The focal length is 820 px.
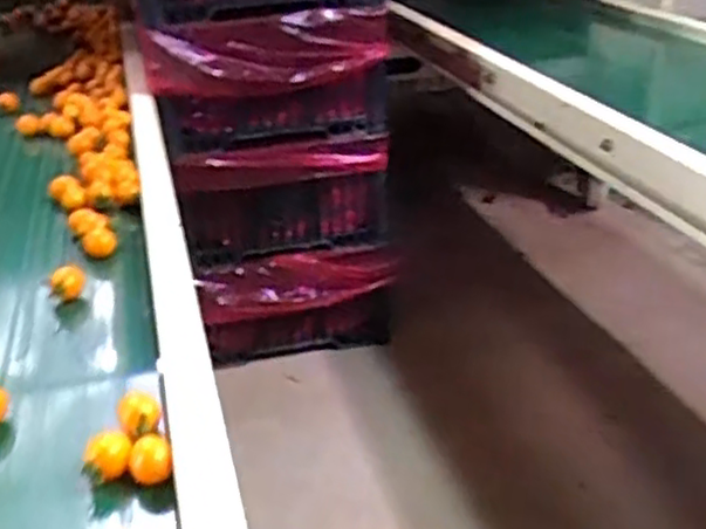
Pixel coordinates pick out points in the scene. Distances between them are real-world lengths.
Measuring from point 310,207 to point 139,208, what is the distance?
0.55 metres

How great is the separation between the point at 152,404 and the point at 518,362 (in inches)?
41.62

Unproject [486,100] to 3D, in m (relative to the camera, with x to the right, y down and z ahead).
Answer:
(0.238, -0.294, 1.476)

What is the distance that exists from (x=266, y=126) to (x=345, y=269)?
315 millimetres

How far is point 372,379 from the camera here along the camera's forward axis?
1523mm

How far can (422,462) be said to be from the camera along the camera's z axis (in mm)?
1283

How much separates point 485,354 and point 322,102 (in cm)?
57.0

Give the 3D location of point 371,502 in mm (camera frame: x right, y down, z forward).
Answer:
(28, 362, 1244)

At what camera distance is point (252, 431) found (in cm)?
135.1

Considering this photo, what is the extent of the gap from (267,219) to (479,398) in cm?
49.3

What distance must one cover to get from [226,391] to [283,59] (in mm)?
571

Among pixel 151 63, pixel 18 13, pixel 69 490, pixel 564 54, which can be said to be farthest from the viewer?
pixel 18 13

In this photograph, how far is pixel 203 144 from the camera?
1346mm

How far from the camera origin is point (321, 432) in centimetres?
139.6

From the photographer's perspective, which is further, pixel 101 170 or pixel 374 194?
pixel 374 194

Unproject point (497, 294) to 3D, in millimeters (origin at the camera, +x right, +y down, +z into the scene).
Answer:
(292, 61, 1681)

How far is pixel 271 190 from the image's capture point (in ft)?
4.61

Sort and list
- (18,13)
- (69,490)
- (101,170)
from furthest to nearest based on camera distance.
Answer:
(18,13), (101,170), (69,490)

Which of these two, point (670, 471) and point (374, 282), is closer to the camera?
point (670, 471)

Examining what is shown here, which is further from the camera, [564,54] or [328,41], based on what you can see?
[564,54]

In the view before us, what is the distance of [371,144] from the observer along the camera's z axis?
141.2cm

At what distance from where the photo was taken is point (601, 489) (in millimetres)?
1251

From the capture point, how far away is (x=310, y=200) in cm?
144.3
